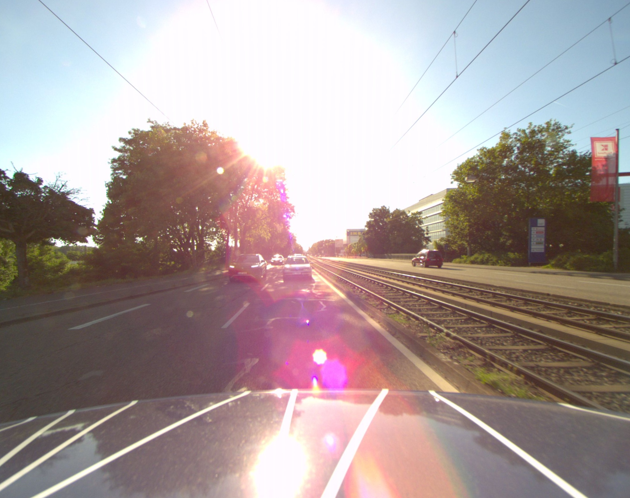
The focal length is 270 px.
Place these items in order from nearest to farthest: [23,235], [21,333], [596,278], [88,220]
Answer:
[21,333], [23,235], [88,220], [596,278]

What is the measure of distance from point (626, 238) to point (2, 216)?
42.9 meters

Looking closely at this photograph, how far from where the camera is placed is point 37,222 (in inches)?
356

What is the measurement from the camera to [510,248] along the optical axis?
104 feet

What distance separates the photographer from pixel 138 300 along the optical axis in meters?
9.86

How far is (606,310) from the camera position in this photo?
7.65 m

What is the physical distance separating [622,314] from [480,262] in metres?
28.0

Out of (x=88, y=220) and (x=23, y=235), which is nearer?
(x=23, y=235)

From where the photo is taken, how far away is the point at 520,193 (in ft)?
90.5

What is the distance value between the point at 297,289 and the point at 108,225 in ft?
113

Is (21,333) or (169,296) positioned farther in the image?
(169,296)

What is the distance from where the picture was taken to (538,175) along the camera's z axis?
28697 mm

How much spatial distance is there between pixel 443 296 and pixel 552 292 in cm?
495

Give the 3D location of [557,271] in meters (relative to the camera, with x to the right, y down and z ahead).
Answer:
(19.72, 1.93, 23.53)

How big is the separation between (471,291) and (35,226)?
58.5 feet

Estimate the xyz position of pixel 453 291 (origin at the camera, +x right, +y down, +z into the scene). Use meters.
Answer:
(6.28, 2.00, 12.75)

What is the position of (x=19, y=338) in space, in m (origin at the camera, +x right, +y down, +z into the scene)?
(-6.45, 1.93, 5.26)

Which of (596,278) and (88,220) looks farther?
(596,278)

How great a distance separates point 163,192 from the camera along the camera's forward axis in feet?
59.0

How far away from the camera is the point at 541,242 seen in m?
27.6

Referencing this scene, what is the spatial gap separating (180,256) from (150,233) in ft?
53.1

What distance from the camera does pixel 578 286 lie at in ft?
46.6

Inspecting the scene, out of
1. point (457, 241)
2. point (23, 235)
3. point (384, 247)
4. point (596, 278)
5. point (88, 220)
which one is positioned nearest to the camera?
point (23, 235)
